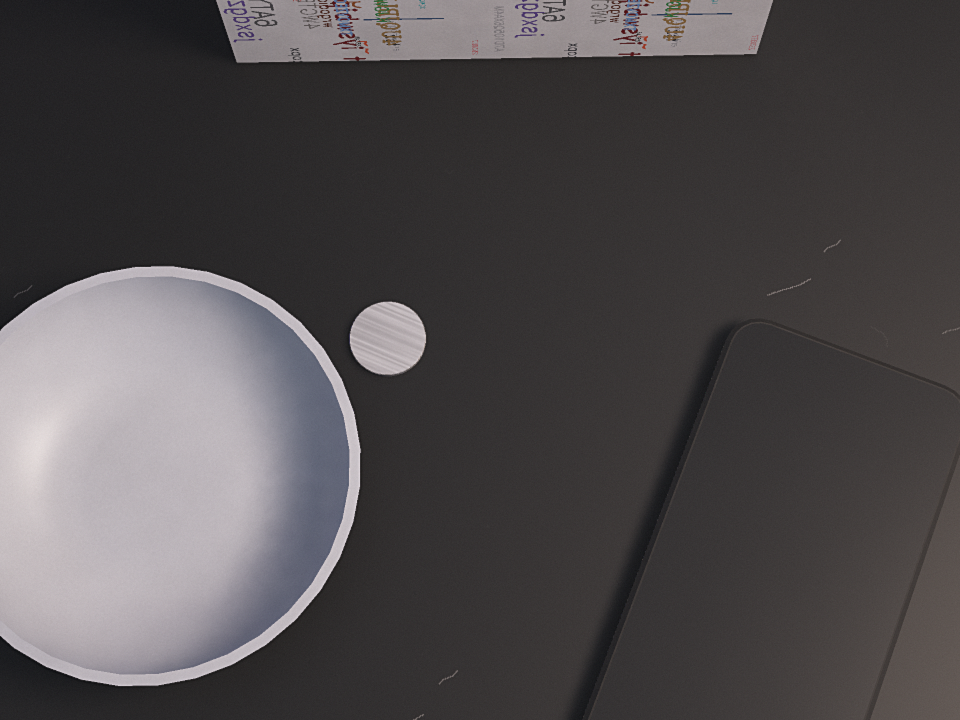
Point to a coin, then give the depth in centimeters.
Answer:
(387, 339), 54.1 centimeters

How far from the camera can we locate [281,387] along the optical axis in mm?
528

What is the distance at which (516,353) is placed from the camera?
542mm

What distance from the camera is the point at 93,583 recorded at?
20.47 inches

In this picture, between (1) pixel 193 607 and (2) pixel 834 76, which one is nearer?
(1) pixel 193 607

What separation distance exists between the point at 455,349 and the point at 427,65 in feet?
0.30

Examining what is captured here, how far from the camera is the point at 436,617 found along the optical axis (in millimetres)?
521

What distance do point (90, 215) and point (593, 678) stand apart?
205mm

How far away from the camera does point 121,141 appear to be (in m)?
0.56

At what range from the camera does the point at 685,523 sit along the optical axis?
51.9 centimetres

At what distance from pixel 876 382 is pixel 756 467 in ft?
0.14

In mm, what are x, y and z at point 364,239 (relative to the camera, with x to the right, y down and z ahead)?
(-35, -36, 552)

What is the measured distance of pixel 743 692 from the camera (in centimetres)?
50.6

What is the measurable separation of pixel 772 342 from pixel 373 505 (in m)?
0.12

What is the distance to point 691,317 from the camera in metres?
0.54

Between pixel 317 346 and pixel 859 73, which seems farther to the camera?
pixel 859 73

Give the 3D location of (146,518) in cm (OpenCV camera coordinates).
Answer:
(-9.6, 4.6, 52.6)
